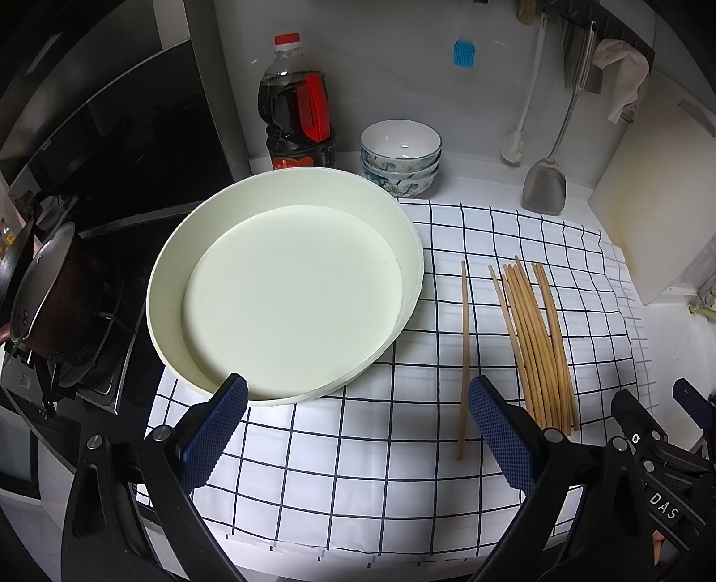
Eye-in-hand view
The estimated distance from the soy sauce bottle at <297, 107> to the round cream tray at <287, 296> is 23.6cm.
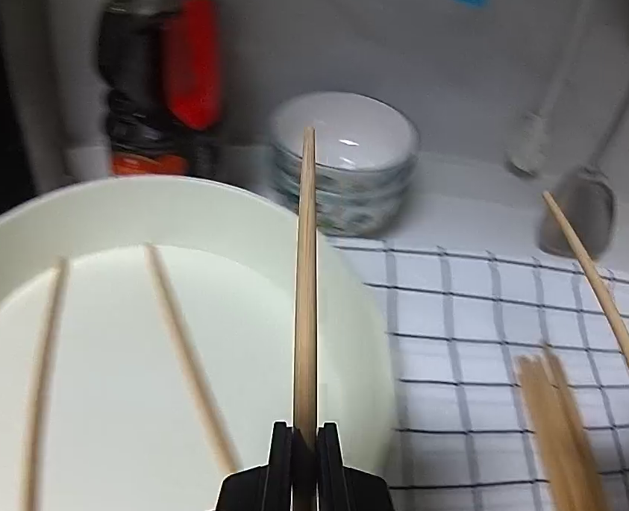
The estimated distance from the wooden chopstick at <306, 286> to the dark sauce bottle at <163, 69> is 22.5cm.
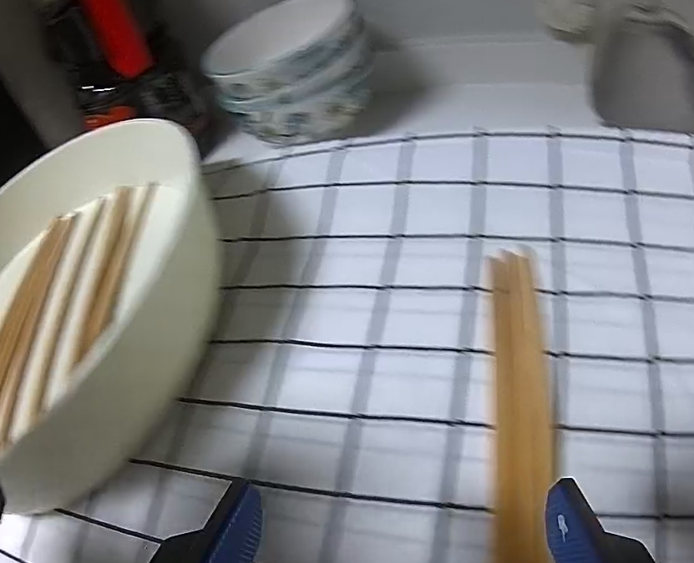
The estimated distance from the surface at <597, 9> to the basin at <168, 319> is 37.7cm.
